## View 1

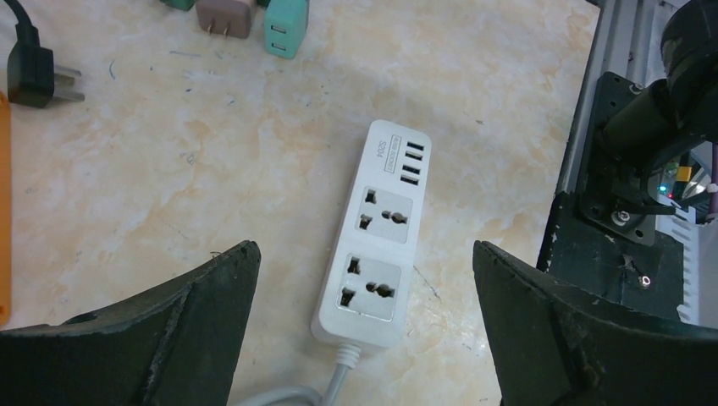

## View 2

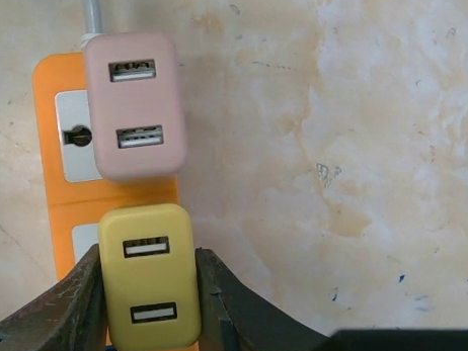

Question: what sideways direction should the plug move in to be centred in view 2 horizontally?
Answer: Right

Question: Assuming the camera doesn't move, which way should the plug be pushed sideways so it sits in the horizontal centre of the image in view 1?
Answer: Right

